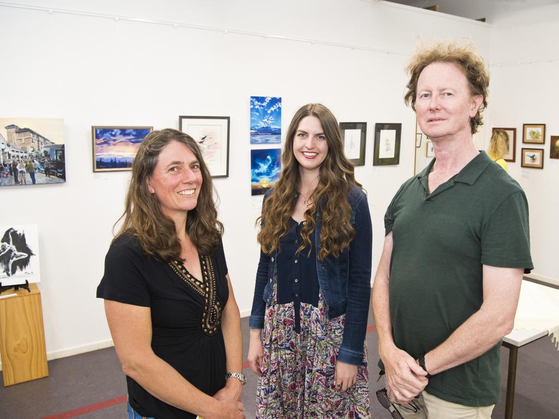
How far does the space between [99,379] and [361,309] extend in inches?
102

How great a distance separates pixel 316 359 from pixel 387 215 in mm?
756

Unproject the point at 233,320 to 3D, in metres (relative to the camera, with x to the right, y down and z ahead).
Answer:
(-0.20, 0.48, 1.91)

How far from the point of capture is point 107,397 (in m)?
3.36

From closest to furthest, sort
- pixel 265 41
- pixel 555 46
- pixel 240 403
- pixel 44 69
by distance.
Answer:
pixel 240 403 < pixel 44 69 < pixel 265 41 < pixel 555 46

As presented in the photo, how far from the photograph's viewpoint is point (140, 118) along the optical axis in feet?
13.3

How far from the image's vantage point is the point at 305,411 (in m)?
2.15

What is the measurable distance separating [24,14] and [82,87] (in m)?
0.66

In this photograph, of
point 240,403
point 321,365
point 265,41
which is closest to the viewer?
point 240,403

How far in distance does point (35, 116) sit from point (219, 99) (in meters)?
1.65

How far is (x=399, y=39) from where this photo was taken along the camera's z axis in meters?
5.64

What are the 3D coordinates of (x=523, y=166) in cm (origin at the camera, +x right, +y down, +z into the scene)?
(346, -62, 625)

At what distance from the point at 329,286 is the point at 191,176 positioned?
0.84 m

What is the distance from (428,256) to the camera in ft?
5.54

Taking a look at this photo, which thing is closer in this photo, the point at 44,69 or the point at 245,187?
the point at 44,69

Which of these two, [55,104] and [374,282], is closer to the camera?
[374,282]

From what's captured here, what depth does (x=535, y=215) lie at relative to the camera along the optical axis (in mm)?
6195

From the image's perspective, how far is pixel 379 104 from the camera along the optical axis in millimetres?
5613

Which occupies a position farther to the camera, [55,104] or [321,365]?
[55,104]

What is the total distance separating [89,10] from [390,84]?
361cm

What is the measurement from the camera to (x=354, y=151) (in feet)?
18.0

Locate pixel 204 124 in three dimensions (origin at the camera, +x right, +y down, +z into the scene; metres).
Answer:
(-0.73, -0.84, 4.34)

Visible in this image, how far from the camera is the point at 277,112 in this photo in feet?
15.7
